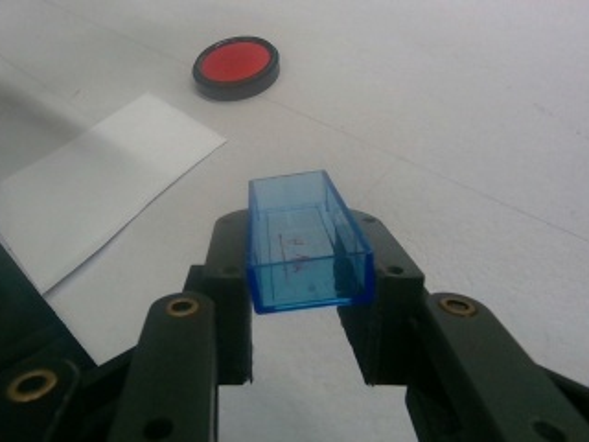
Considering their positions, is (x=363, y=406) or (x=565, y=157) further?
(x=565, y=157)

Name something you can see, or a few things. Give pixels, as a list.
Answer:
- blue translucent rectangular plastic cap (310, 242)

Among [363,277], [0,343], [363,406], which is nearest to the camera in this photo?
[363,277]

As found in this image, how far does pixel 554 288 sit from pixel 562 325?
0.058 feet

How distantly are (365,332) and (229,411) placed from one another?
0.384 ft

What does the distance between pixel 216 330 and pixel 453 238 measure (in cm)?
17.2

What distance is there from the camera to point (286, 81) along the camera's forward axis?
0.306 meters

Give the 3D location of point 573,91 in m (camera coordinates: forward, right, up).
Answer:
(0.270, 0.177, 0.083)

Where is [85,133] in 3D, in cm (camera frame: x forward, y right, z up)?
(29.4, -16.1, 6.7)

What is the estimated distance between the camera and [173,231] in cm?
23.2

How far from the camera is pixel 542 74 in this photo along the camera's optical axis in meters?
0.283

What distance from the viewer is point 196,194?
0.247 meters

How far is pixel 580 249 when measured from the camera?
0.203 m

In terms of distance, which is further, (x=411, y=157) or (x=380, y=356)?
(x=411, y=157)

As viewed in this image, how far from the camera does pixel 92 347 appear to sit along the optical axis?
7.57 inches

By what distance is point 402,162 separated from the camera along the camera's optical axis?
24.7 centimetres

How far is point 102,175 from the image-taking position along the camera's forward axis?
264 mm

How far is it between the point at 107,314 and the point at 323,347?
11.3cm
